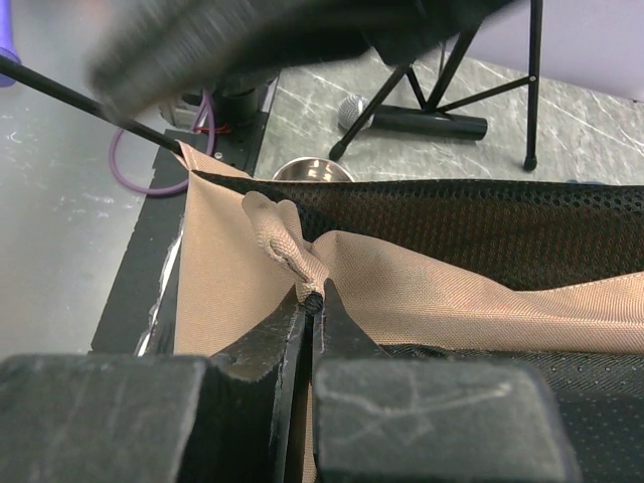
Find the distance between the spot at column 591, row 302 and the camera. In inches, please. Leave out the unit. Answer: 6.7
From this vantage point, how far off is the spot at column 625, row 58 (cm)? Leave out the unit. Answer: 71.9
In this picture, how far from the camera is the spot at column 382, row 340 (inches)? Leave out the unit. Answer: 6.1
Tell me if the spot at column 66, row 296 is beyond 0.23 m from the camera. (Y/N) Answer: Y
